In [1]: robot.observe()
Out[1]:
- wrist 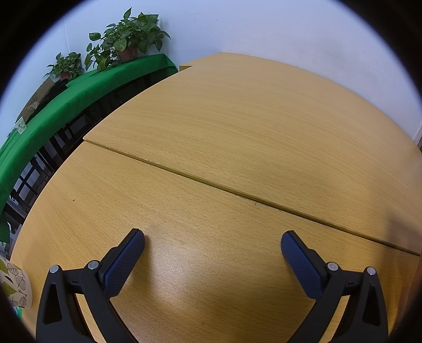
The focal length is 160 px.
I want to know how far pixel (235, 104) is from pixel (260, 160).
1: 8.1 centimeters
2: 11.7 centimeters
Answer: 2: 11.7 centimeters
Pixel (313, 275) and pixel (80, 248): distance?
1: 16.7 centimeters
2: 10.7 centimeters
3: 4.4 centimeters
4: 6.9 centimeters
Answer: 1: 16.7 centimeters
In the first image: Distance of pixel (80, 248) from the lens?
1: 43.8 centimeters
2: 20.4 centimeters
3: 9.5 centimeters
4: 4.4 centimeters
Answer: 3: 9.5 centimeters
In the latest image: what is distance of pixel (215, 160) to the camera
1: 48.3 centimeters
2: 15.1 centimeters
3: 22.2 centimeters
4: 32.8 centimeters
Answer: 2: 15.1 centimeters
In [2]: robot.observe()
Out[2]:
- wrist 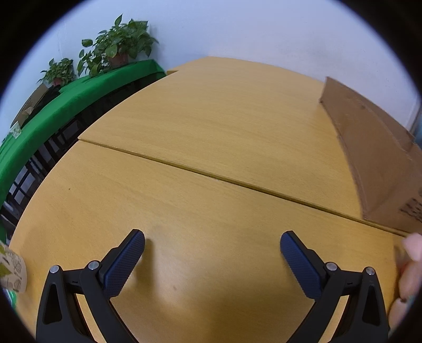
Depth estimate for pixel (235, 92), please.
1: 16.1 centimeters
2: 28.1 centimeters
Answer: 2: 28.1 centimeters
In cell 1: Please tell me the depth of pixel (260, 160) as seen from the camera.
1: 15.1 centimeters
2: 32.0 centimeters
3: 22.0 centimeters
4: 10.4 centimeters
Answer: 1: 15.1 centimeters
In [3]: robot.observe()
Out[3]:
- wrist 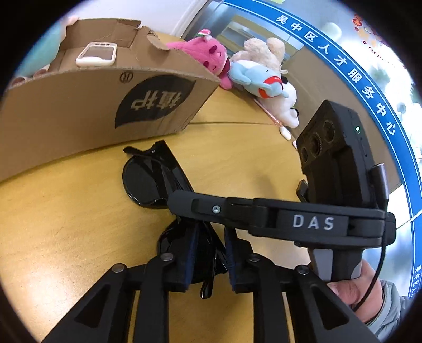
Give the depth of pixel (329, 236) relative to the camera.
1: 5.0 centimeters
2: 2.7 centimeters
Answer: 1: 5.0 centimeters
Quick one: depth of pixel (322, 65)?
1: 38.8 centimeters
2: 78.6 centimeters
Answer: 1: 38.8 centimeters
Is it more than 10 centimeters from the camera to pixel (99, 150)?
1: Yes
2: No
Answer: 1: Yes
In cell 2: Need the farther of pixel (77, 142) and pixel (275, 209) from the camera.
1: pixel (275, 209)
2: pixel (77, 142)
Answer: 2: pixel (77, 142)
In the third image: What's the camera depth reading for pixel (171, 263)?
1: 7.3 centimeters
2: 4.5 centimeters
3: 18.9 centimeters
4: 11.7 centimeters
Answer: 1: 7.3 centimeters
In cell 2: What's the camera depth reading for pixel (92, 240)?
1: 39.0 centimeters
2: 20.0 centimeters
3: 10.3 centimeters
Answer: 3: 10.3 centimeters
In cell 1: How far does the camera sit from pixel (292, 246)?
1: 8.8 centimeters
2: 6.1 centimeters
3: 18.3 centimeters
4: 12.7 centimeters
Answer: 1: 8.8 centimeters
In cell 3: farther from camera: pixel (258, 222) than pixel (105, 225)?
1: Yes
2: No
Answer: 2: No
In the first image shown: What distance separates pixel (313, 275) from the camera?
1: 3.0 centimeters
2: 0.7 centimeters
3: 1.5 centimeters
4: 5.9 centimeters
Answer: 4: 5.9 centimeters
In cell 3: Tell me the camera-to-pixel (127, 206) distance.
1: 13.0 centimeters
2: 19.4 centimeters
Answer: 1: 13.0 centimeters
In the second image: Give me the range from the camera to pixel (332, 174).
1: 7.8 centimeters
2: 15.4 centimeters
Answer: 2: 15.4 centimeters
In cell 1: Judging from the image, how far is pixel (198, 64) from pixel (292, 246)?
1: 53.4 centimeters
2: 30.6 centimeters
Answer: 1: 53.4 centimeters
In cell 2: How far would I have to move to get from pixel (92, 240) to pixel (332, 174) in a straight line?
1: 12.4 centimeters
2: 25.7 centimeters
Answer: 2: 25.7 centimeters
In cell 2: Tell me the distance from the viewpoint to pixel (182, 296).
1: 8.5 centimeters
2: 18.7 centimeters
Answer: 1: 8.5 centimeters
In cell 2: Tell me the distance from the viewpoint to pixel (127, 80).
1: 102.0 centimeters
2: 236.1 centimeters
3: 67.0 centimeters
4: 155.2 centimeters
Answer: 3: 67.0 centimeters
